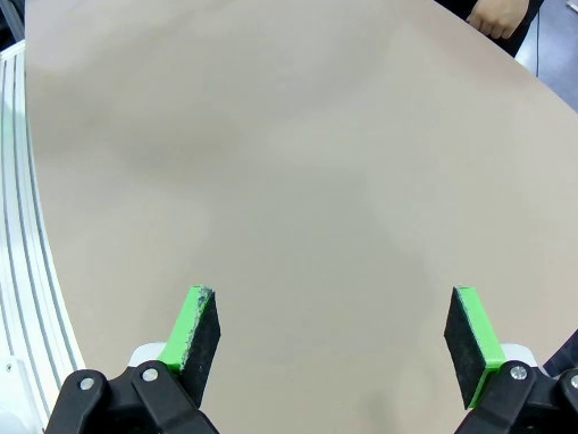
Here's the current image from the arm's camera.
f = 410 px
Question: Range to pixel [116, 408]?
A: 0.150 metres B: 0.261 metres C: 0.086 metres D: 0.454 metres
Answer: C: 0.086 metres

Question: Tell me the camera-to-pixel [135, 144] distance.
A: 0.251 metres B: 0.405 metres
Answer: B: 0.405 metres

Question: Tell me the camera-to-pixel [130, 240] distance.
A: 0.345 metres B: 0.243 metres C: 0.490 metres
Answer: A: 0.345 metres

